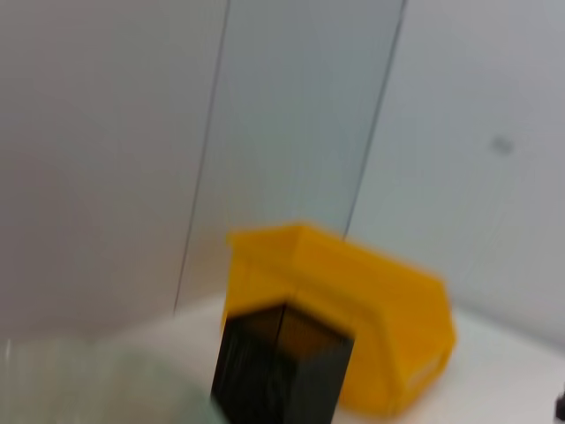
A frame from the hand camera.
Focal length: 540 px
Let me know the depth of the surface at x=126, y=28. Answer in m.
0.448 meters
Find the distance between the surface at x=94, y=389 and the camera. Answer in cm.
39.8 centimeters
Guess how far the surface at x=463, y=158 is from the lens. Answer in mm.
824 millimeters
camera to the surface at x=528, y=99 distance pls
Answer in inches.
30.3 inches
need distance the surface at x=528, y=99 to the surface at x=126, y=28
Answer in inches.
22.8 inches
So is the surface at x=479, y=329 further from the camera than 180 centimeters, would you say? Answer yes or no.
No
